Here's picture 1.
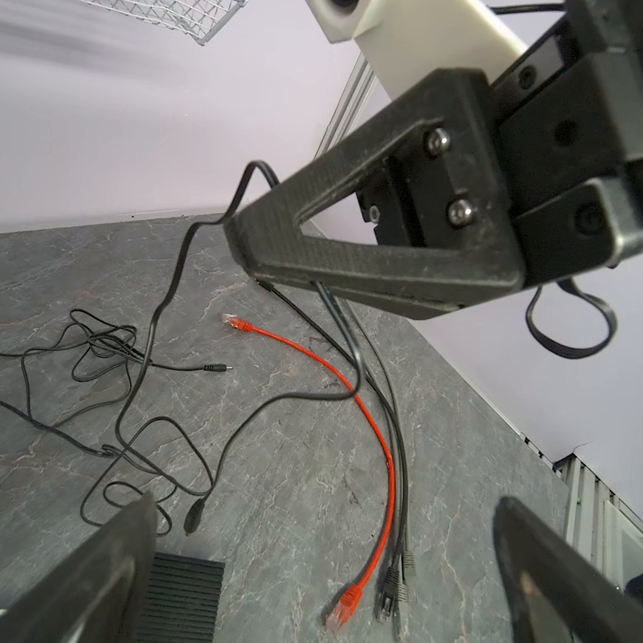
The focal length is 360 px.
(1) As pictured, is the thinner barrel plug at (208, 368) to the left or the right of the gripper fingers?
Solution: left
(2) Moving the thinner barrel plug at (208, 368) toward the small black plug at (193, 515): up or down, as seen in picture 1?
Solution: down
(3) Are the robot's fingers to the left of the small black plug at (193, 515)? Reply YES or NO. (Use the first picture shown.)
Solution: NO
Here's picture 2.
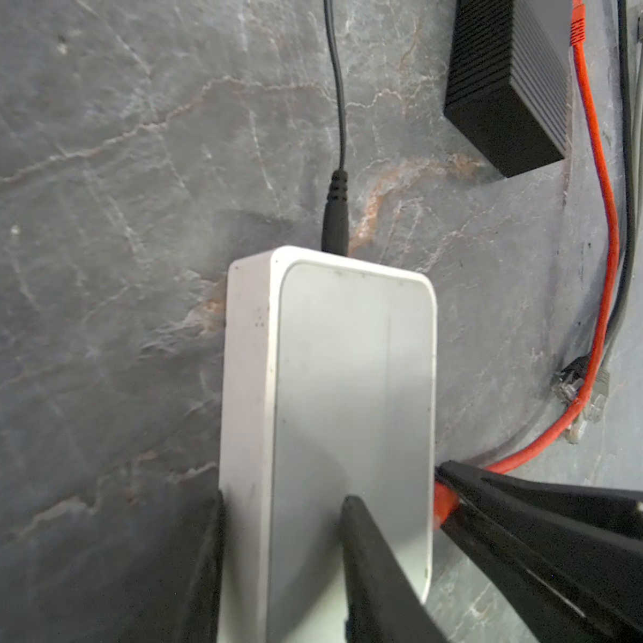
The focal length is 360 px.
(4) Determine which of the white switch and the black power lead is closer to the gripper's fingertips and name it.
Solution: white switch
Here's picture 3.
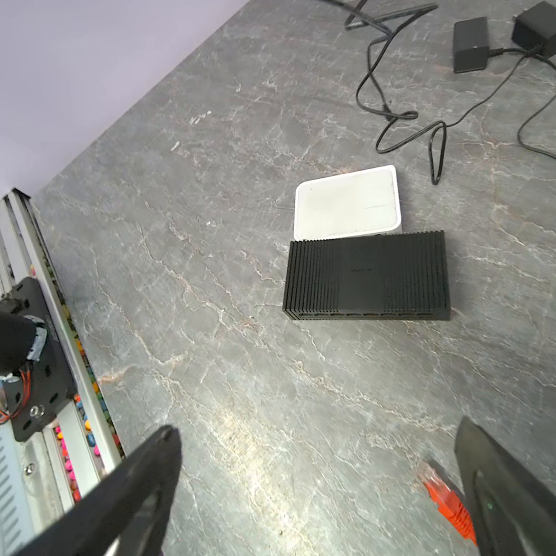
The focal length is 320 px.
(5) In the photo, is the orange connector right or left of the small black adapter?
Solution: left
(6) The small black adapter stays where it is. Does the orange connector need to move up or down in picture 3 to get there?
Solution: up
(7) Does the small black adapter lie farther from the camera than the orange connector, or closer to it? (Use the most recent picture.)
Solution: farther
